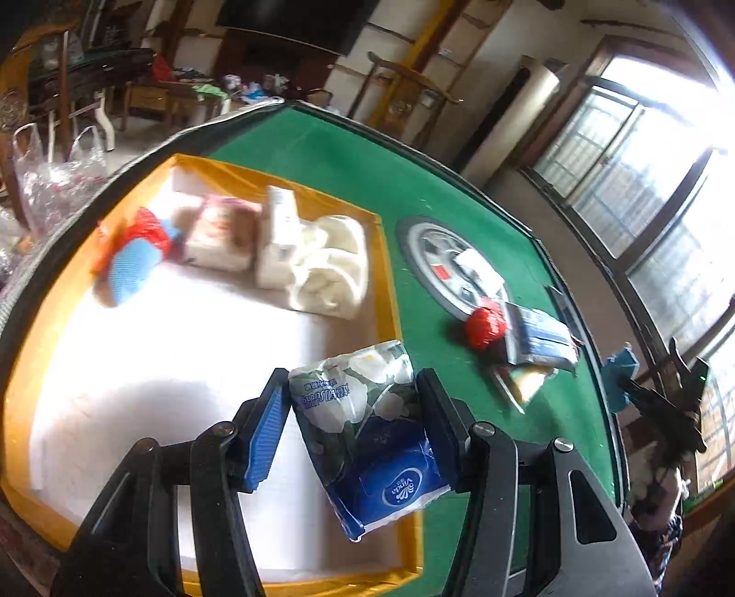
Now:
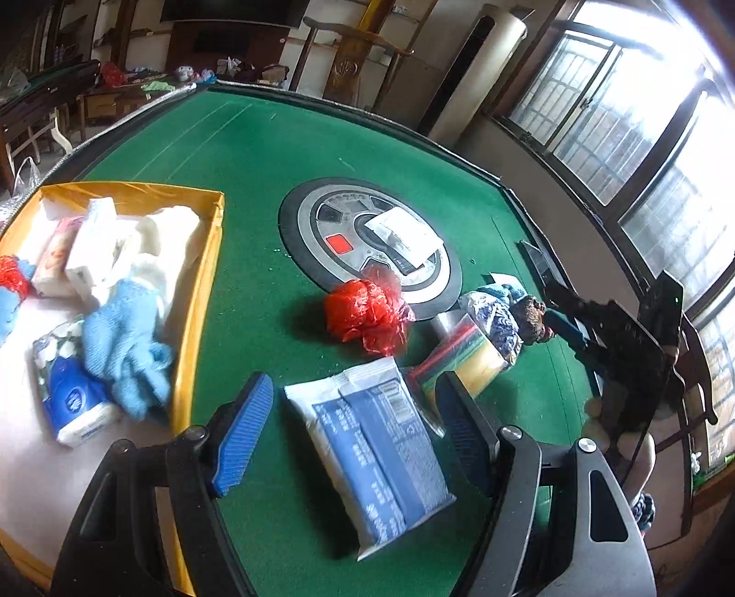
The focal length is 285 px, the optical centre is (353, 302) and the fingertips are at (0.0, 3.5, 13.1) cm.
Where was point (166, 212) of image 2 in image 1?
[345, 218]
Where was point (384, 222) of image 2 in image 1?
[466, 259]
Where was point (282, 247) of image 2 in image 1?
[406, 268]
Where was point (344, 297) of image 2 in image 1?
[481, 319]
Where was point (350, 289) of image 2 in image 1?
[482, 313]
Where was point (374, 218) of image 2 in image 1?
[458, 255]
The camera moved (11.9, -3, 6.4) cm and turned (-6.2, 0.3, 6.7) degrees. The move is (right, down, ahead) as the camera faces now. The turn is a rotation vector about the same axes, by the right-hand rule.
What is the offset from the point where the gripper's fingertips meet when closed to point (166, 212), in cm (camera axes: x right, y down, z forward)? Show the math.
Match in image 1: (345, 218)
Lens distortion: too large to triangulate
Estimated depth: about 17.4 cm
Right of the camera: about -14.1 cm
Down from the camera: about -6.8 cm
Offset = (right, down, depth) - fingertips = (-14.1, -6.8, 17.4) - (0.0, 3.5, 13.1) = (-14.1, -10.3, 4.3) cm
Between the fingers? no
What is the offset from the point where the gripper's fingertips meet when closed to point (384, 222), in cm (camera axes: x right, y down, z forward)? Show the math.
Match in image 1: (466, 259)
Lens distortion: too large to triangulate
Estimated depth: about 32.6 cm
Right of the camera: about 3.7 cm
Down from the camera: about -9.5 cm
Offset = (right, down, depth) - fingertips = (3.7, -9.5, 32.6) - (0.0, 3.5, 13.1) = (3.7, -13.0, 19.5) cm
Between the fingers? no
